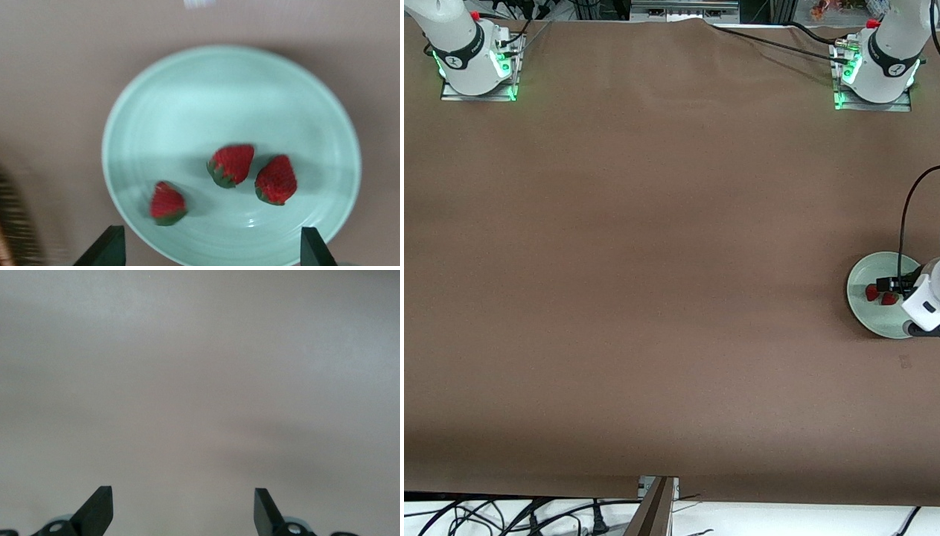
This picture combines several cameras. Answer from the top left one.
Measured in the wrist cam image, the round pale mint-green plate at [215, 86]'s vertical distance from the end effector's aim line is 8.3 centimeters up.
